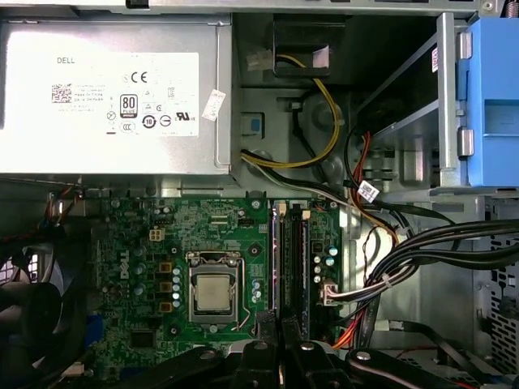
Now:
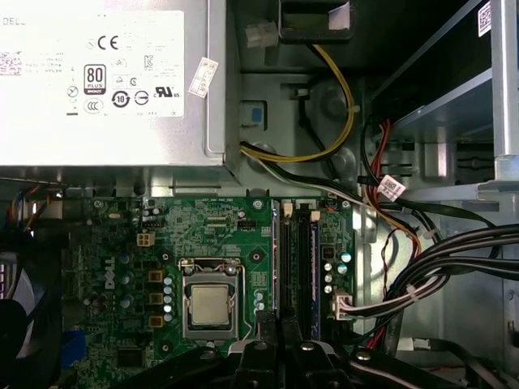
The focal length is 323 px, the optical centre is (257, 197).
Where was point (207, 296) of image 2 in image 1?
[211, 285]
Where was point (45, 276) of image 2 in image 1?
[74, 265]
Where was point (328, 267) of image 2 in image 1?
[317, 260]
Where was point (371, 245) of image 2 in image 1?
[356, 240]
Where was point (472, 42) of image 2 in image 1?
[428, 75]
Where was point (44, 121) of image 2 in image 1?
[88, 138]
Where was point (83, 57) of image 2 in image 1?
[119, 88]
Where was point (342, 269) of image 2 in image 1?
[330, 262]
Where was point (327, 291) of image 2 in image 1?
[316, 281]
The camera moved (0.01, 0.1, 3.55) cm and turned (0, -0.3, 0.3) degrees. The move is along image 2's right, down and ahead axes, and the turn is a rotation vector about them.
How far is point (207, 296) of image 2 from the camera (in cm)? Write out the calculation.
Same point in image 1: (211, 285)
Lens distortion: small
Corrected for the turn = (211, 285) rotated by (0, 0.3, -0.3) degrees = (213, 285)
Parallax in y = 285 - 296 = -11 px
Pixels from centre = 285 - 197 = 88 px
Depth = (focal length × move down - pixels from centre × move ahead) / parallax = (323 × 0.1 - 88 × 3.55) / (-11) = (32.3 - 312.4) / (-11) = -280.1 / (-11) = 25.5 cm
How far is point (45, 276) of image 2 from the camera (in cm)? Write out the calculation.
Same point in image 1: (74, 265)
Lens distortion: small
Corrected for the turn = (74, 265) rotated by (0, 0.3, -0.3) degrees = (77, 266)
Parallax in x = 77 - 45 = 32 px
Pixels from centre = 77 - 257 = -180 px
Depth = (focal length × move right - pixels from centre × move ahead) / parallax = (323 × 0.01 - (-180) × 3.55) / 32 = (3.23 - (-639)) / 32 = 642.23 / 32 = 20.1 cm
